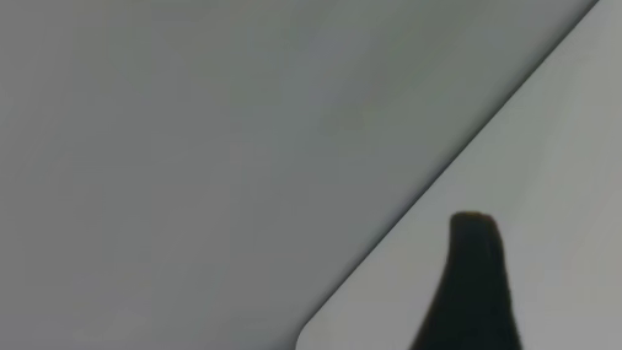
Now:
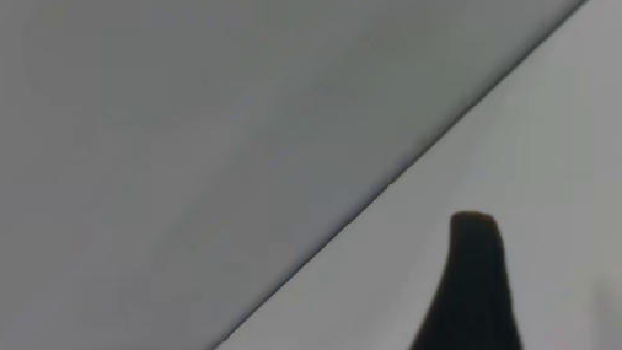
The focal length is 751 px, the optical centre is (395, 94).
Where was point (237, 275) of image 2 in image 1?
[333, 240]
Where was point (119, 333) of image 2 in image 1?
[225, 306]
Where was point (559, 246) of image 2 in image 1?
out of view
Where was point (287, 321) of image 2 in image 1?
[387, 282]
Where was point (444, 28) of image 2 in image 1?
out of view
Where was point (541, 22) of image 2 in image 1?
out of view
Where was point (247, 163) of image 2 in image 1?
[327, 129]
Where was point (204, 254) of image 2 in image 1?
[297, 223]
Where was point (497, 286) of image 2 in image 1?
on the gripper
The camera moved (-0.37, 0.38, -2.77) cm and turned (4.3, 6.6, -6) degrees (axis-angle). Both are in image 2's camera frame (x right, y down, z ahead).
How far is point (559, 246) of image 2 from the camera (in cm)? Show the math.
Match in image 1: out of view, so can't triangulate
Depth by eye: about 41.6 cm
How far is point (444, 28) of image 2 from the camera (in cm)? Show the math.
Match in image 1: out of view, so can't triangulate
Depth by eye: about 44.5 cm
